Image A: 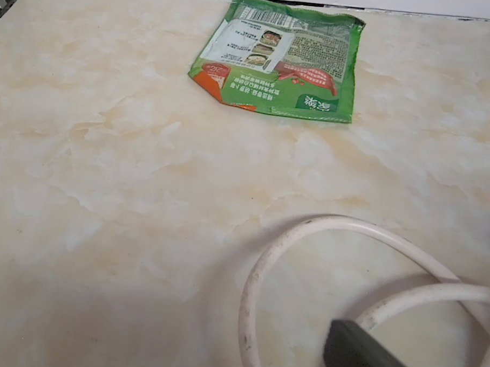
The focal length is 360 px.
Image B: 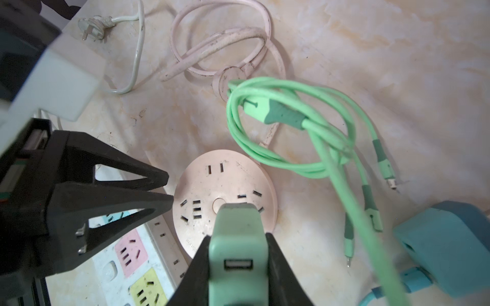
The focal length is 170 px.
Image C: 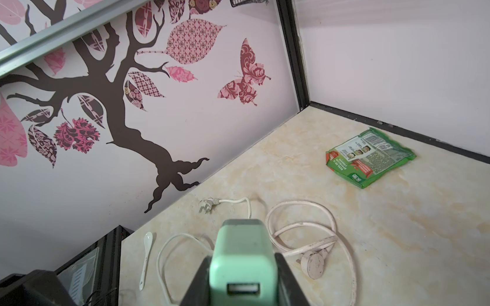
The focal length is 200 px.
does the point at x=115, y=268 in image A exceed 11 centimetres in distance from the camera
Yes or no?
yes

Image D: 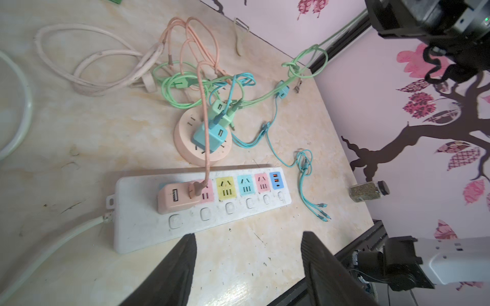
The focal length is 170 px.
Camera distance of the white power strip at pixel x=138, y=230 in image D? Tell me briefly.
19.4 centimetres.

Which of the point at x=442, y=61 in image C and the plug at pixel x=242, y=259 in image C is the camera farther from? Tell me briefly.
Probably the point at x=442, y=61 in image C.

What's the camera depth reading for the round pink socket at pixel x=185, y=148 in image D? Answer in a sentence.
The depth is 27.2 centimetres.

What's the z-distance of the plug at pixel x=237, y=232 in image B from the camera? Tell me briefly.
About 7.6 centimetres from the camera.

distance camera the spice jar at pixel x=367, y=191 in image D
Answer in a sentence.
Its depth is about 56.9 centimetres.

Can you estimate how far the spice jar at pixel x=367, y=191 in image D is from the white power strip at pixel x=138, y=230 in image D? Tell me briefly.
About 64.7 centimetres apart.

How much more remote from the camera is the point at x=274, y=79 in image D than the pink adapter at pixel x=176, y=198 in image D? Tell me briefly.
41.2 centimetres behind.

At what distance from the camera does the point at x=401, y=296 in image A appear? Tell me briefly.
About 20.4 centimetres.

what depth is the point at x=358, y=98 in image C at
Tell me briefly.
55.0 centimetres, roughly.

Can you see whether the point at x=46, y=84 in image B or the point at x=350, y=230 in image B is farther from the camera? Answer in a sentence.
My answer is the point at x=350, y=230 in image B.

